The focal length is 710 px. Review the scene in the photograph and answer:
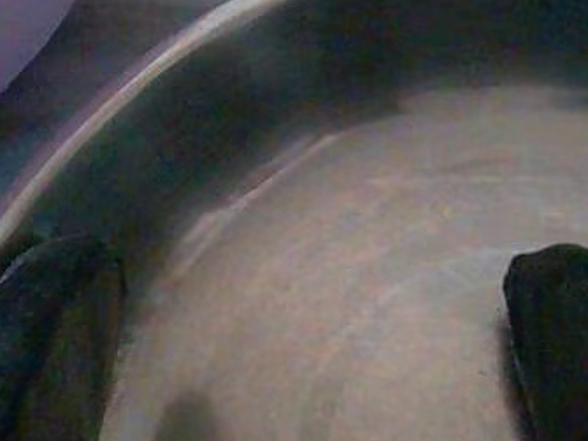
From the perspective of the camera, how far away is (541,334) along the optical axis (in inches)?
3.58

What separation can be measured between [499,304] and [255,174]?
0.155 ft

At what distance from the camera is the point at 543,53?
12.6cm

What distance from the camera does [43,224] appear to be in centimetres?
10.1

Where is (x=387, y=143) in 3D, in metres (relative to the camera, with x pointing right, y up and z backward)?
(0.017, 0.014, -0.129)

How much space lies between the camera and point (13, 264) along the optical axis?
9.1cm

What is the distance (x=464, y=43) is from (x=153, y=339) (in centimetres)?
7.4

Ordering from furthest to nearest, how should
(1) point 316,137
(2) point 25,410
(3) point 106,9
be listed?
1. (3) point 106,9
2. (1) point 316,137
3. (2) point 25,410

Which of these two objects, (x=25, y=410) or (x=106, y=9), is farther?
(x=106, y=9)

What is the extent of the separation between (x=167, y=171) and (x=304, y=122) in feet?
0.088

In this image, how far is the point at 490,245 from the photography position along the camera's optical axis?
11.8 centimetres

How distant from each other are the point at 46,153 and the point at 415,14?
66 millimetres

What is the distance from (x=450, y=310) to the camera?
0.112m

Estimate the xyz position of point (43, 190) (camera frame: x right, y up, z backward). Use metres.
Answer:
(-0.036, 0.004, -0.101)

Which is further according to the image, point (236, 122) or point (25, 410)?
point (236, 122)

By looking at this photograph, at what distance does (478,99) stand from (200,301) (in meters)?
0.061

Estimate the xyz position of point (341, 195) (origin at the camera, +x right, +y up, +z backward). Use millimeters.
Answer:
(8, 4, -126)

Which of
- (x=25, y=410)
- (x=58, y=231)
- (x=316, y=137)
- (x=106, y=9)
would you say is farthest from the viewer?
(x=106, y=9)

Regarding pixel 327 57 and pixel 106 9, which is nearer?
pixel 327 57

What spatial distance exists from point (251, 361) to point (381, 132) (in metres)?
0.048

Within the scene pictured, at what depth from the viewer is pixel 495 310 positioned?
0.368ft

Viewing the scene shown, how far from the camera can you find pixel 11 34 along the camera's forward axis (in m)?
0.123

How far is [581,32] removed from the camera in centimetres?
12.2
